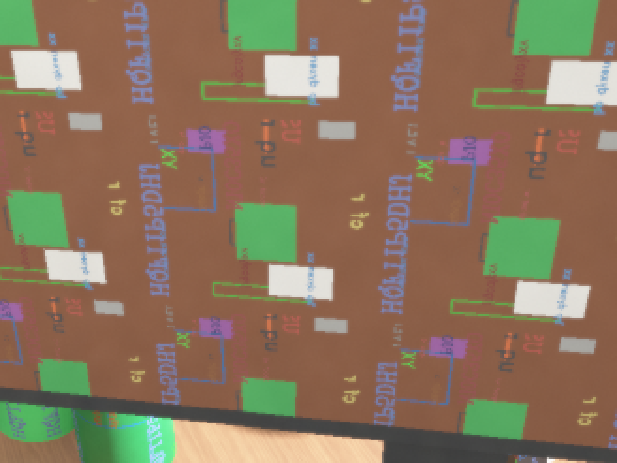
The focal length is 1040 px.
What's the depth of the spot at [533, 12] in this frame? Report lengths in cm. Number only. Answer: 36.5
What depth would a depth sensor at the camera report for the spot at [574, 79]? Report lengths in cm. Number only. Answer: 38.0
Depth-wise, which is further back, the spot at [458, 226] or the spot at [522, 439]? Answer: spot at [522, 439]
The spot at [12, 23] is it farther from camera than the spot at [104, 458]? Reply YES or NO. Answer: NO.
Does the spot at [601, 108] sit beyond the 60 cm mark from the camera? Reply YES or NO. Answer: NO.
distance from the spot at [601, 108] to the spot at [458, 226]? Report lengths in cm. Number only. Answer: 7.0
